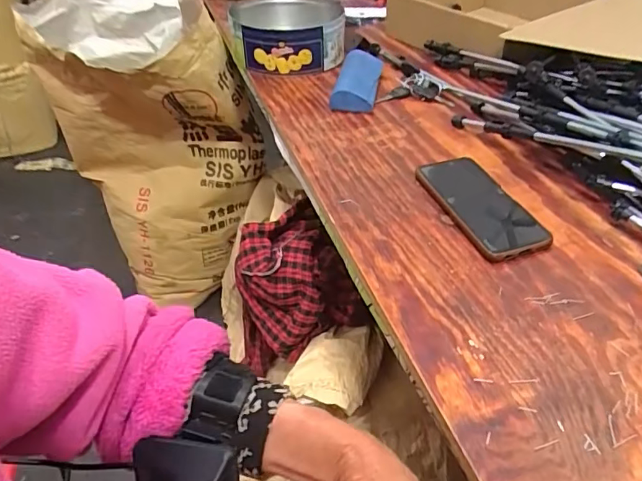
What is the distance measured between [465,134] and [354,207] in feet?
0.770

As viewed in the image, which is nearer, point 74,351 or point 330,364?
point 74,351

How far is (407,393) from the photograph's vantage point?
0.690 metres

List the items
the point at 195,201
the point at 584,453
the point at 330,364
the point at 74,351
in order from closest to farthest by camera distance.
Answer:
the point at 74,351, the point at 584,453, the point at 330,364, the point at 195,201

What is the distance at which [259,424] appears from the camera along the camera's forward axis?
1.063 feet

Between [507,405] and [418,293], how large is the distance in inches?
4.80

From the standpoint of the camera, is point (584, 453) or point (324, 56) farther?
point (324, 56)

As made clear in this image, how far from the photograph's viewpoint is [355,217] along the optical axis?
522 mm

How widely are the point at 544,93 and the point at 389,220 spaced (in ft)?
1.009

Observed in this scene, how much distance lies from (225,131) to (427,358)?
91.6 cm

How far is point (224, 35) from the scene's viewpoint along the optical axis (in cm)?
105.1

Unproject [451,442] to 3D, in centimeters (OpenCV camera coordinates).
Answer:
(9.0, 13.9, 33.4)

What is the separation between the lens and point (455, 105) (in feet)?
2.418

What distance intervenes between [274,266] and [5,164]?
189.9 centimetres

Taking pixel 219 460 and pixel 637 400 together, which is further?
pixel 637 400

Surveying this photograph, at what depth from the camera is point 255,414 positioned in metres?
0.325

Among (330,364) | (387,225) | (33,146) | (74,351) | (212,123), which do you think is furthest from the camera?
(33,146)

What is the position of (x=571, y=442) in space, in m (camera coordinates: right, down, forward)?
(0.171, 0.138, 0.325)

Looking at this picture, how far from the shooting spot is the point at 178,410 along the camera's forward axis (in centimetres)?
33.0

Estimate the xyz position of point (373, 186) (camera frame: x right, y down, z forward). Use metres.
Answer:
(0.062, -0.063, 0.568)

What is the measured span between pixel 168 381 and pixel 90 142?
106.0cm

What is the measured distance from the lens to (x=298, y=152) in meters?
0.623

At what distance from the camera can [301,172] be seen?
0.604 m
